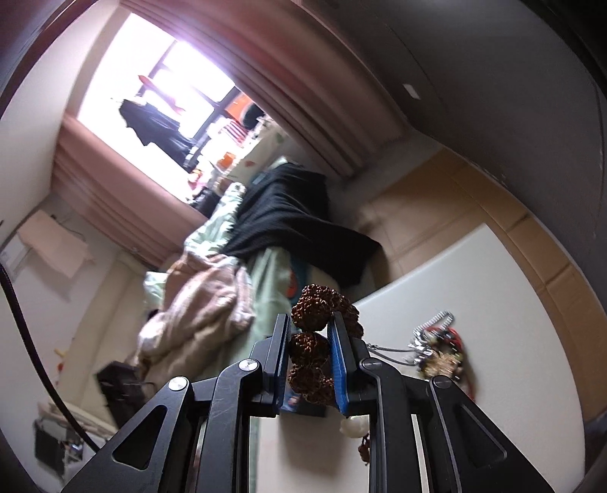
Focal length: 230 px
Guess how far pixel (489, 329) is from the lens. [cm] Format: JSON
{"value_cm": 17.9}
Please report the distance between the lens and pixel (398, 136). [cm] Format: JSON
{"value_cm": 130.0}
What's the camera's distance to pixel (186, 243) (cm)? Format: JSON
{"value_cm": 127.3}
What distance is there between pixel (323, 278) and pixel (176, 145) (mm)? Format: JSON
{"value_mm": 1839}
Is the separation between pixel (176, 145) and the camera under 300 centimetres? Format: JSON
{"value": true}
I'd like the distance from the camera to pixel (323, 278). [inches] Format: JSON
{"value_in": 32.5}
